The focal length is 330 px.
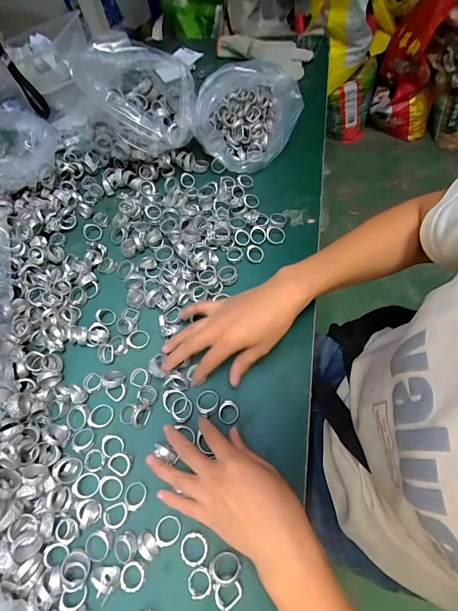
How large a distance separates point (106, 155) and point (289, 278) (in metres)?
0.393

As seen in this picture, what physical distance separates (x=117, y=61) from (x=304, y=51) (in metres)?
0.406

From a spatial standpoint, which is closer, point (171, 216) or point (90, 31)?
point (171, 216)

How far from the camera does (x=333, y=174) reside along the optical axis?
1339 mm

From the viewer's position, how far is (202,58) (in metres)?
0.688

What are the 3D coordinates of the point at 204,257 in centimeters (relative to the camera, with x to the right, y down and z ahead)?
(-3.2, -6.4, 43.0)

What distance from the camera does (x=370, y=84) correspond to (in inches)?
59.77

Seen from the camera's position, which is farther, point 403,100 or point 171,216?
point 403,100

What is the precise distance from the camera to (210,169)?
530mm

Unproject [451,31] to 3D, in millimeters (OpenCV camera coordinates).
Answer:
(826, -1016, 1219)

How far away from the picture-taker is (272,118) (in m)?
0.534

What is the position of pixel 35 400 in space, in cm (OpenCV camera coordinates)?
(-21.7, 10.7, 36.4)

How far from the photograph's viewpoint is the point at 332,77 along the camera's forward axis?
4.648ft

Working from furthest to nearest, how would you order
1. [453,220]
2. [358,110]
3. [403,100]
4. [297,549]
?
[358,110], [403,100], [453,220], [297,549]

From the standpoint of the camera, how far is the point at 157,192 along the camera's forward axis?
507mm

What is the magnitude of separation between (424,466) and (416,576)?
220mm

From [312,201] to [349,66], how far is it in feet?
4.410

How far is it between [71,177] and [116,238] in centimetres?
14.9

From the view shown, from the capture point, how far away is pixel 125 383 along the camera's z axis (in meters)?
0.383

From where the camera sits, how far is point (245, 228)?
0.473 metres

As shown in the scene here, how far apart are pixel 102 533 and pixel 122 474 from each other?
0.172 feet

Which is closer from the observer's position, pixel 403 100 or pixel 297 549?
pixel 297 549

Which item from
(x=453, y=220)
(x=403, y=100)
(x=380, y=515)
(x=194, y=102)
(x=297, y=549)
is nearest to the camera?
(x=297, y=549)
